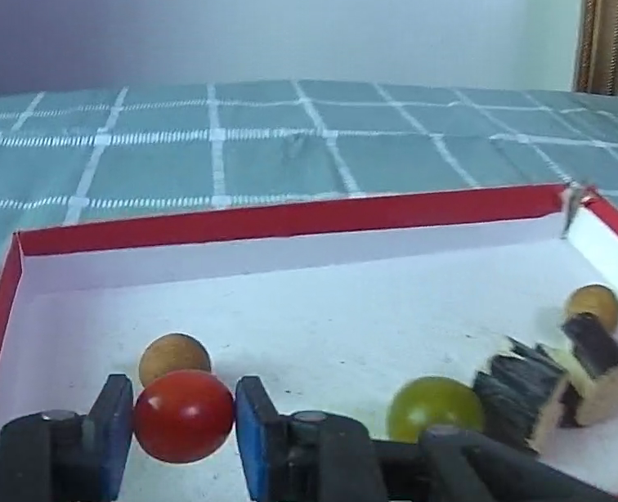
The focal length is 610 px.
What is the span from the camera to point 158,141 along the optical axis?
46.0 centimetres

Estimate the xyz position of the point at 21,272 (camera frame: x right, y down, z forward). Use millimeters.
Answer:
(-132, 10, 260)

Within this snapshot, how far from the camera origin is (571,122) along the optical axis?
0.59m

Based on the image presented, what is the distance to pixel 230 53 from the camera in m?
1.12

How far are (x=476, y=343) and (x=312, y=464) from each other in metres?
0.18

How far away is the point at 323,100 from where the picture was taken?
0.57 metres

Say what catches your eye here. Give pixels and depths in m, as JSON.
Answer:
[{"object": "red tomato", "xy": [182, 416], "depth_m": 0.137}, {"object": "green tomato", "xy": [434, 408], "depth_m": 0.191}]

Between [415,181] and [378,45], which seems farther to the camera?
[378,45]

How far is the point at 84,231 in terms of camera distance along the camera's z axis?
27.1 centimetres

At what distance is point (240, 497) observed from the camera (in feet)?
0.62

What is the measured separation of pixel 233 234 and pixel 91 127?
0.25 m

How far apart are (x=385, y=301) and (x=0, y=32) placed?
1183 millimetres

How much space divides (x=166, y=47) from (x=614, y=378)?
1.09 m

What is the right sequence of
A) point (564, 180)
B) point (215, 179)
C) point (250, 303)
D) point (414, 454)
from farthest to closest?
point (564, 180) → point (215, 179) → point (250, 303) → point (414, 454)

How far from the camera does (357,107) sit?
566mm

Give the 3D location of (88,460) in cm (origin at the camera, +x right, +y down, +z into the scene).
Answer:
(-3.6, 3.6, 9.4)

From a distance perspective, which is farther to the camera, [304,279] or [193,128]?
[193,128]

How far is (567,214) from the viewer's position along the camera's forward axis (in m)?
0.35
